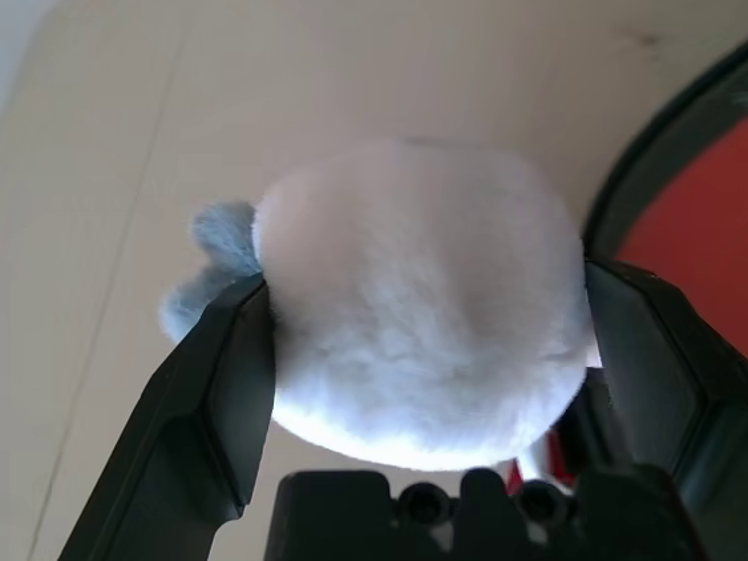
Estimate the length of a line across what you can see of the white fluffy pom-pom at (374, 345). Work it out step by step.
Actual size ≈ 7.3 cm
Opposite edges: (356, 457), (409, 140)
Size in pixels = √((409 - 356)² + (457 - 140)²) = 321 px
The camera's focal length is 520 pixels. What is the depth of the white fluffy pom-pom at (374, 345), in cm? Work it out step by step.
Distance = focal length × actual size / size in pixels = 520 × 7.3 / 321 = 11.8 cm
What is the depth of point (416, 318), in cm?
11.0
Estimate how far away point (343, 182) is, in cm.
11.7
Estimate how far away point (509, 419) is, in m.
0.110
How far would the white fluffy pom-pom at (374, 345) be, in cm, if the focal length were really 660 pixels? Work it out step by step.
Distance = focal length × actual size / size in pixels = 660 × 7.3 / 321 = 15.0 cm
